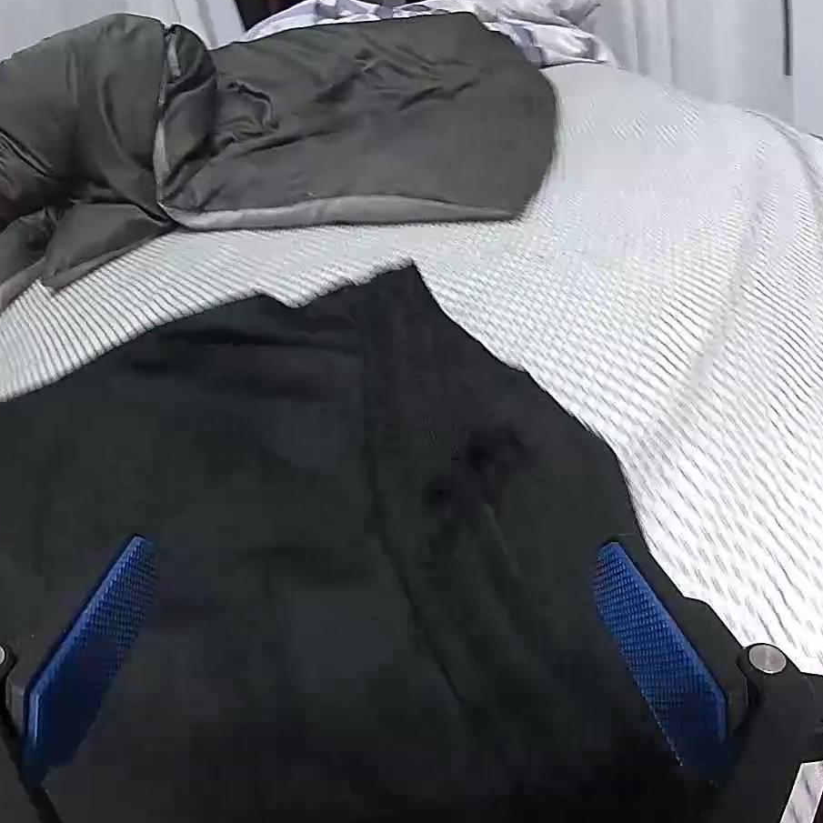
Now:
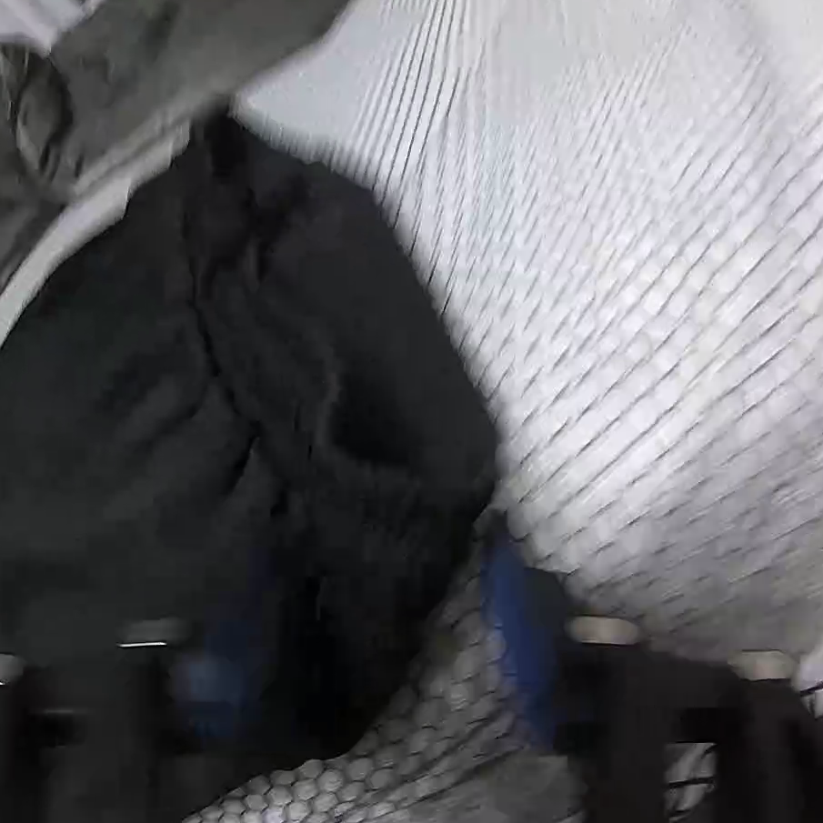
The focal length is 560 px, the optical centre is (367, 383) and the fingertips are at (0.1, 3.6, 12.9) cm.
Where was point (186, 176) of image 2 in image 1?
[373, 335]
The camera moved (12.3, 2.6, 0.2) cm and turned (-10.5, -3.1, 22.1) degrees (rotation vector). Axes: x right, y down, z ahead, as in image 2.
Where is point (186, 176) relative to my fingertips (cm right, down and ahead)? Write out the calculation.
In image 1: (373, 335)
Lens distortion: too large to triangulate
Depth by eye ≈ 30.9 cm
Right of the camera ≈ -10.9 cm
Down from the camera ≈ -12.4 cm
Offset = (right, down, depth) − fingertips = (-10.9, -12.4, 30.9) − (0.1, 3.6, 12.9) = (-11.0, -16.0, 18.0) cm
Would closing now pinch that exact spot? no
